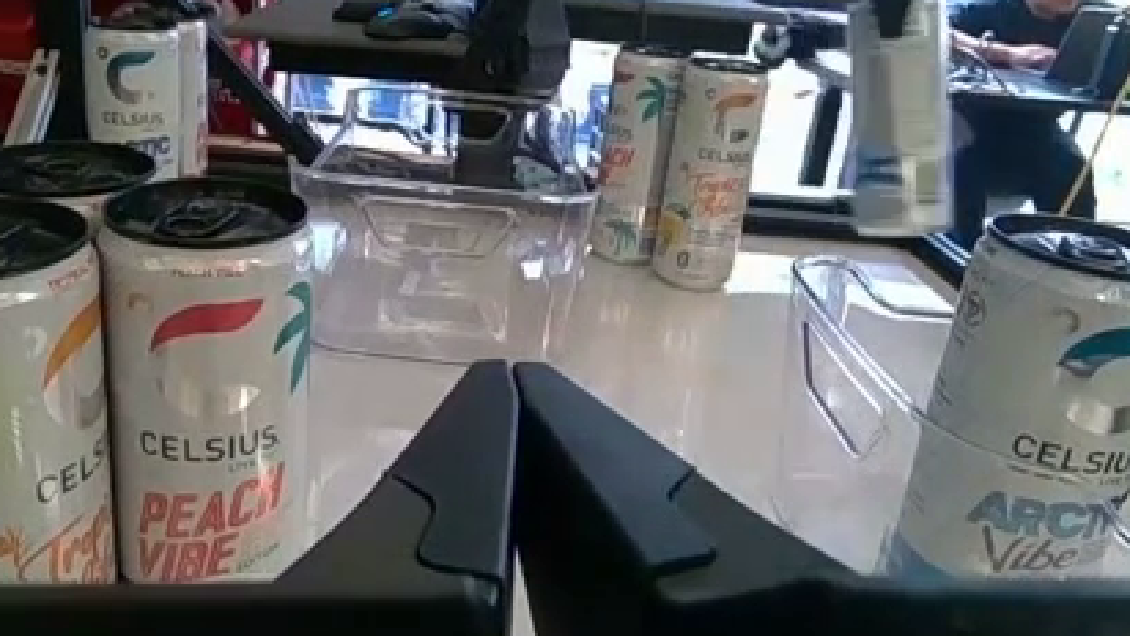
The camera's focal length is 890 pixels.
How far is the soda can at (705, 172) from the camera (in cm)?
63.0
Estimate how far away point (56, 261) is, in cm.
21.0
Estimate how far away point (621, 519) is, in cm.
6.6
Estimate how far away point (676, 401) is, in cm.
46.7
